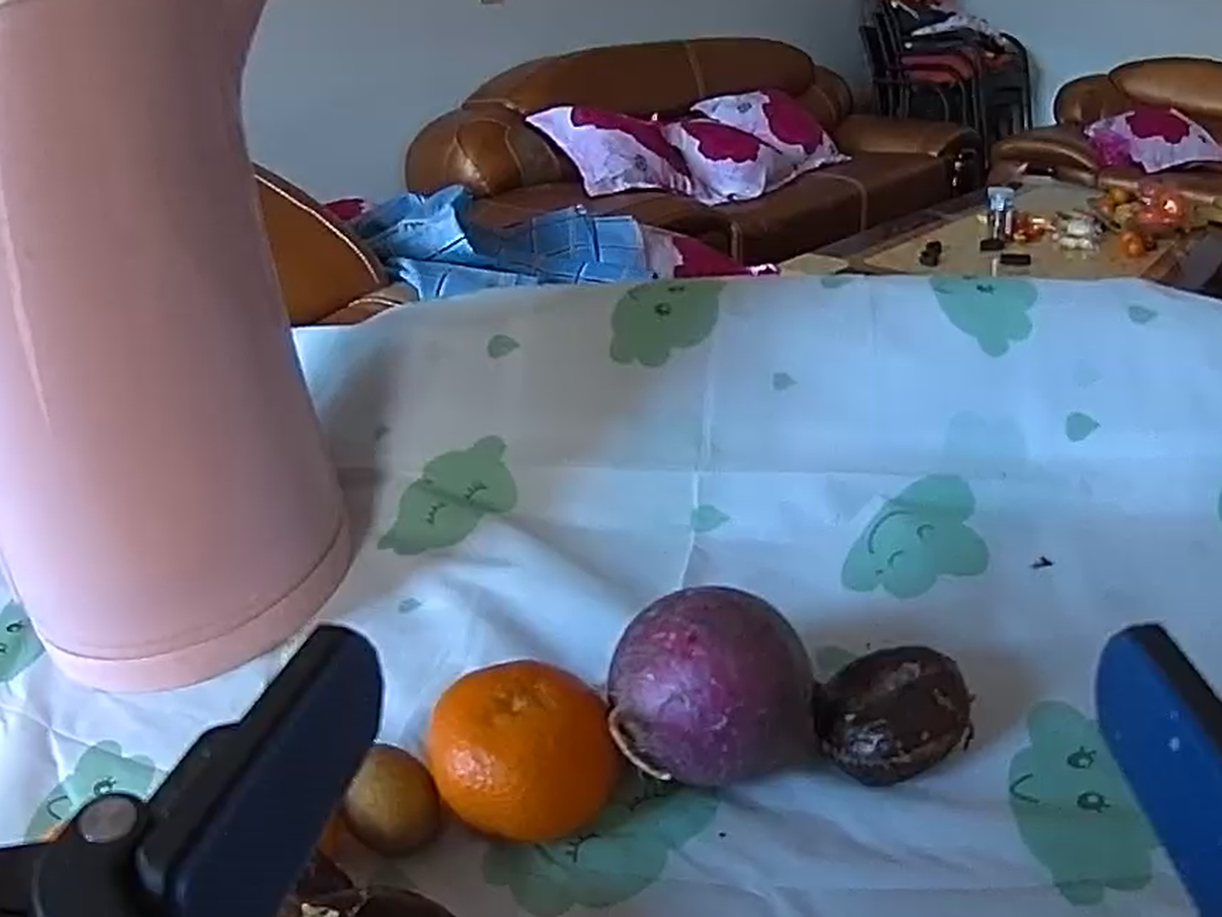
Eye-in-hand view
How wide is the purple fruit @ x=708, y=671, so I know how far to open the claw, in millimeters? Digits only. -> 48
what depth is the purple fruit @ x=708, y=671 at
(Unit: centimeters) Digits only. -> 18.6
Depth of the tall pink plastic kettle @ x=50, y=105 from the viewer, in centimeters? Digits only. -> 16.8
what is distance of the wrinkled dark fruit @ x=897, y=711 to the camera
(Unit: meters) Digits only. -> 0.197
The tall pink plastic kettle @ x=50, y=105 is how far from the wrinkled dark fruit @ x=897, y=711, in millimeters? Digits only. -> 272
